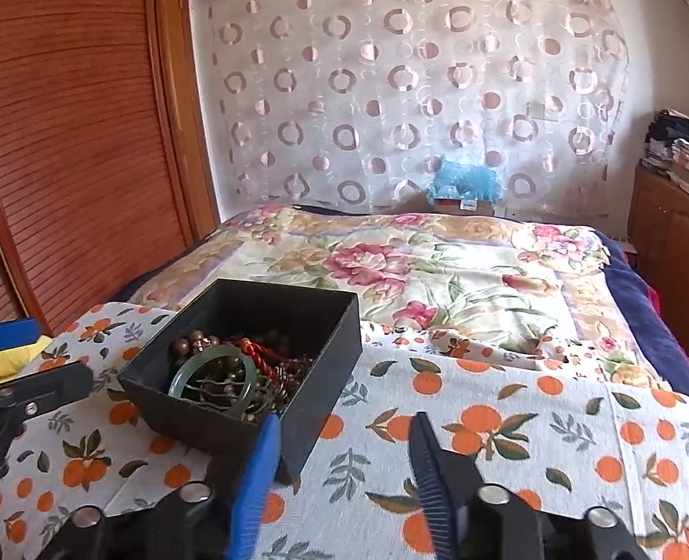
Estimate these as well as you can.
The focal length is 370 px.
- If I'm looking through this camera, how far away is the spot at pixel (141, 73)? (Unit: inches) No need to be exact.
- 39 in
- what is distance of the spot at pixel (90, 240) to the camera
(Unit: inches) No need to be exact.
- 35 in
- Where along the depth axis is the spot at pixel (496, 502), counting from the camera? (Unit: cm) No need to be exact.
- 6 cm
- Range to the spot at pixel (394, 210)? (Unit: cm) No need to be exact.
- 207 cm
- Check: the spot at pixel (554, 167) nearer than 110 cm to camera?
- no
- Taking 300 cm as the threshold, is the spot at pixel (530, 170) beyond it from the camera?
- no
